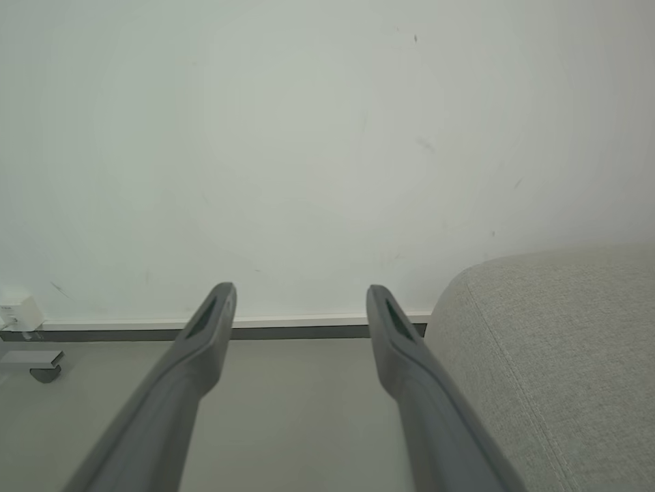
The real-world distance between the grey sofa seat at (583, 339) and the small white box at (20, 311) is approximately 45.1 in.
The estimated width of the small white box is 3.7 in.
In this photo, of the small white box and the grey sofa seat, the more distant one is the small white box.
